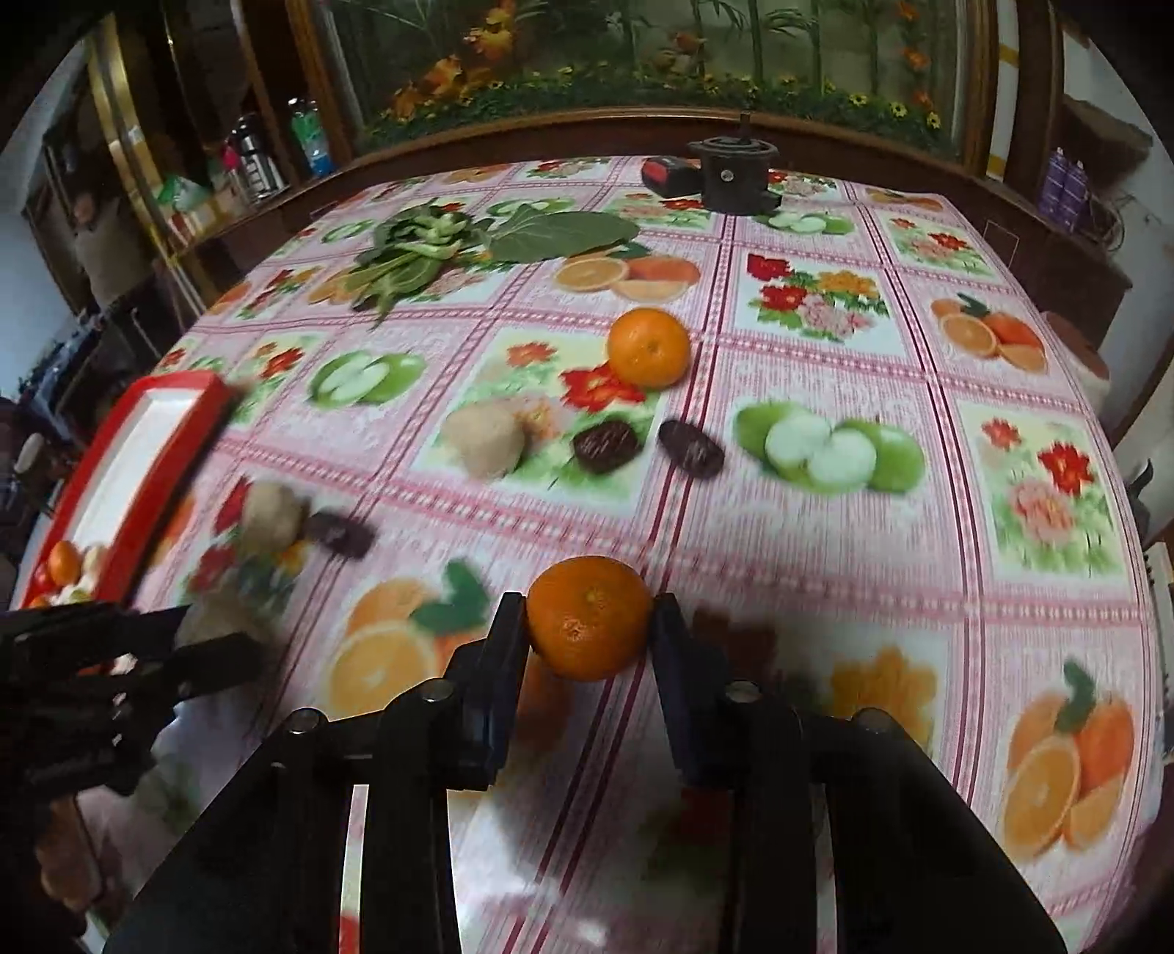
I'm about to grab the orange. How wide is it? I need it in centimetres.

3.0

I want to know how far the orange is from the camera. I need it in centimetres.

10.3

